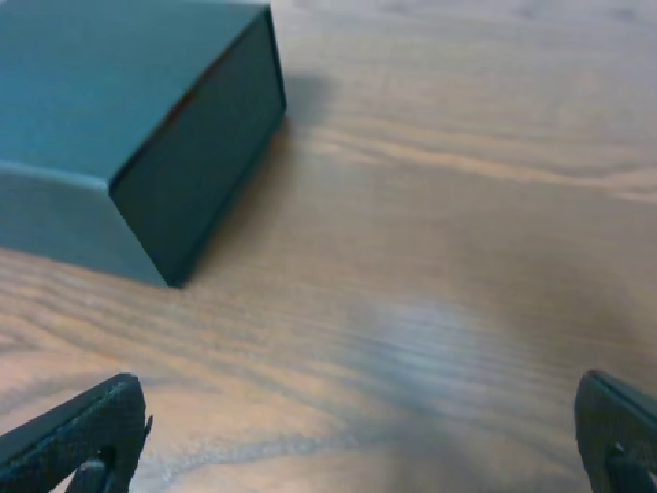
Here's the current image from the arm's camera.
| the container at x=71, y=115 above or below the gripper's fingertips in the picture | above |
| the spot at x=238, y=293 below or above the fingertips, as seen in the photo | above |
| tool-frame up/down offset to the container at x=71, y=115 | up: 3.8 cm |
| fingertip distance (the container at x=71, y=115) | 21.4 cm |
